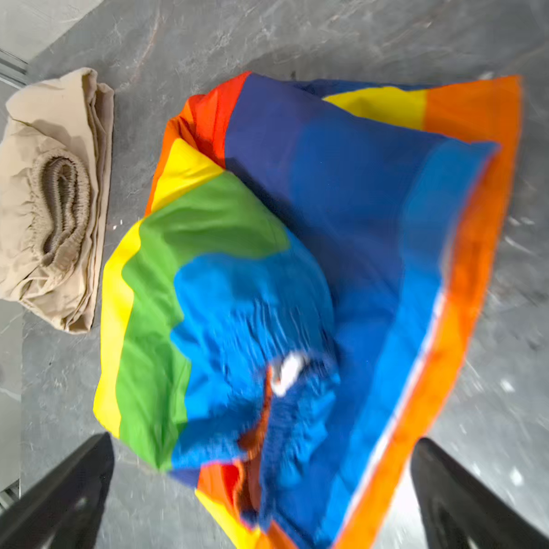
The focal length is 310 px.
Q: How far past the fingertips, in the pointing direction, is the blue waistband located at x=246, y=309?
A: Roughly 6.8 cm ahead of the tips.
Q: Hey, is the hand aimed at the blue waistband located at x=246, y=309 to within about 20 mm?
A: yes
